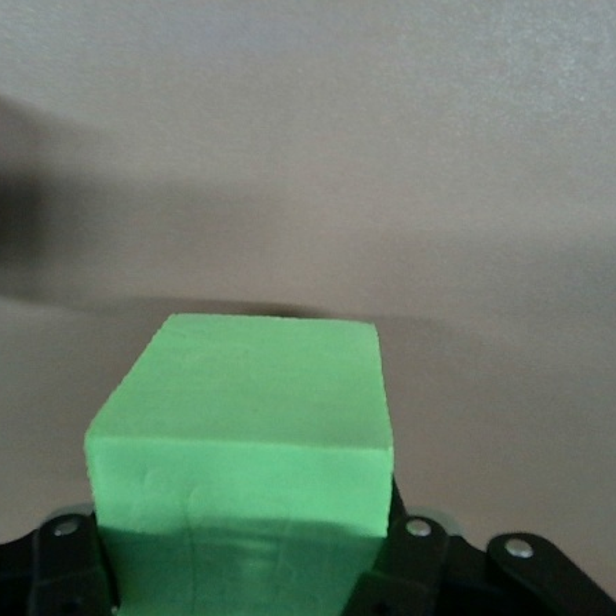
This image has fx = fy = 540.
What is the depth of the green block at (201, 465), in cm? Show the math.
Physical size ~ 5.8 cm
Edge pixels: (88, 465), (392, 465)
Size in pixels = 392 - 88 = 304 px
Depth = focal length * physical size / size in pixels = 540 * 5.8 / 304 = 10.3 cm
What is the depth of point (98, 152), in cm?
17.4
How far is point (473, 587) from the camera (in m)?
0.103
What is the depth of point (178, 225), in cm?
18.1
